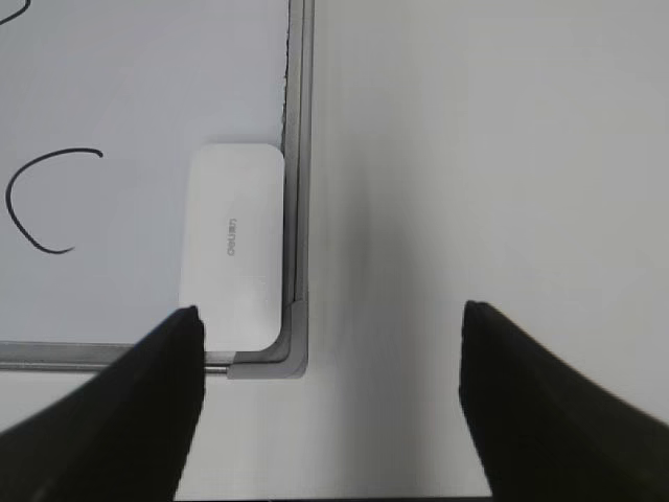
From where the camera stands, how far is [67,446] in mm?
67

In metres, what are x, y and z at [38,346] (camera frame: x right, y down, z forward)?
(-0.187, 0.072, 0.324)

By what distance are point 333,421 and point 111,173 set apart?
225 millimetres

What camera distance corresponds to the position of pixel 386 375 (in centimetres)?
33.3

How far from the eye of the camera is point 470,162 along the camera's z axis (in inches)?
14.73

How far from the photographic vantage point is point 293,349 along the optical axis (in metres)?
0.323

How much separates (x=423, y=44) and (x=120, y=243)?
26.7 centimetres

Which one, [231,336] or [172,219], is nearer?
[231,336]

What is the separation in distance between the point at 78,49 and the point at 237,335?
9.73 inches

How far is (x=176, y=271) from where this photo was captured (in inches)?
13.38

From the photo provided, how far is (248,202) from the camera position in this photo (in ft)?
1.078

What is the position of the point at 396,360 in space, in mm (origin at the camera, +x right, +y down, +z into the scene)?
(39, 84, 336)

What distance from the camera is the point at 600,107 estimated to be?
1.276 ft

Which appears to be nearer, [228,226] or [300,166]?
[228,226]

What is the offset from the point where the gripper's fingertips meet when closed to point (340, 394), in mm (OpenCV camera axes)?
(3, 79, 208)

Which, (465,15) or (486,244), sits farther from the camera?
(465,15)

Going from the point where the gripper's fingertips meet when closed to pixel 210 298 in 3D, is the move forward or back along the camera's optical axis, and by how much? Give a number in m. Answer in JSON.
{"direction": "forward", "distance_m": 0.190}

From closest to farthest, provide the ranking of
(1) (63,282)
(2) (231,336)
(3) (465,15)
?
1. (2) (231,336)
2. (1) (63,282)
3. (3) (465,15)

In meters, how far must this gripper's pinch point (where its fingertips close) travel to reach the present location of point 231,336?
0.198

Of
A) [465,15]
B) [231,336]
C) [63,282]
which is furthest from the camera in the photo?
[465,15]

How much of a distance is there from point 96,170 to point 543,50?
0.343m

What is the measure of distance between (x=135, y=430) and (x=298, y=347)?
0.247 m

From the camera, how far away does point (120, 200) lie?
35.2cm

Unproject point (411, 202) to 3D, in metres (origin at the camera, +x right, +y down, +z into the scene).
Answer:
(0.053, -0.021, 0.365)

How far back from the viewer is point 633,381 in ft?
1.103

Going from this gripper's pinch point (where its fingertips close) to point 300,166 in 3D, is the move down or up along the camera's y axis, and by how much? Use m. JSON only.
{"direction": "up", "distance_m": 0.072}

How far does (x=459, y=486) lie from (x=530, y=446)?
263mm
